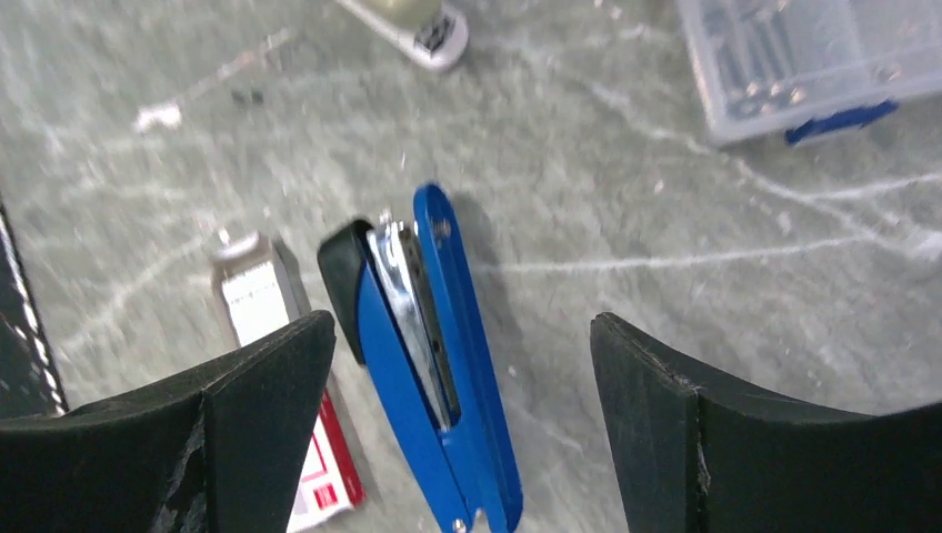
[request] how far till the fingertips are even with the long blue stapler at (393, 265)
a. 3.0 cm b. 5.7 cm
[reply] b. 5.7 cm
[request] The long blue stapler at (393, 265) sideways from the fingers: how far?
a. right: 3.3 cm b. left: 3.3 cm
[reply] b. left: 3.3 cm
